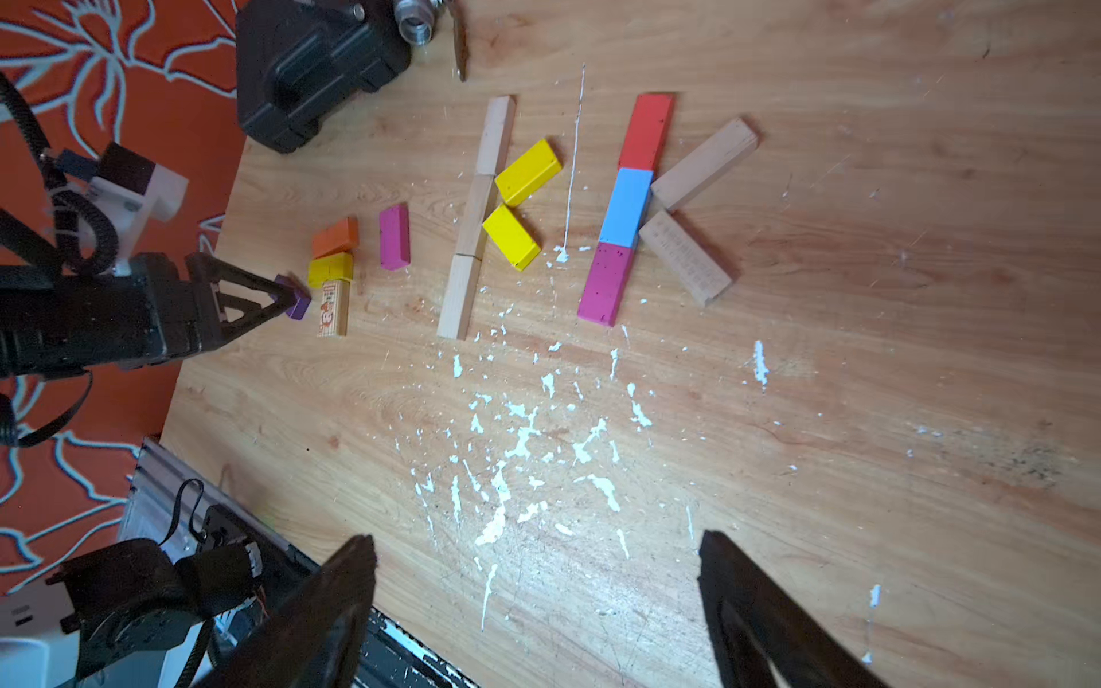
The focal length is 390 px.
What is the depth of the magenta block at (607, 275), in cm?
29.7
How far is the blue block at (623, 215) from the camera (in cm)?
30.4
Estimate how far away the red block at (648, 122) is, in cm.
30.1
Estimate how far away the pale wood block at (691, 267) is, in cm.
28.8
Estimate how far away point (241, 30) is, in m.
0.50
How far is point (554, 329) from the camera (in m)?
0.34
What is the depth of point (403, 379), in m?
0.40
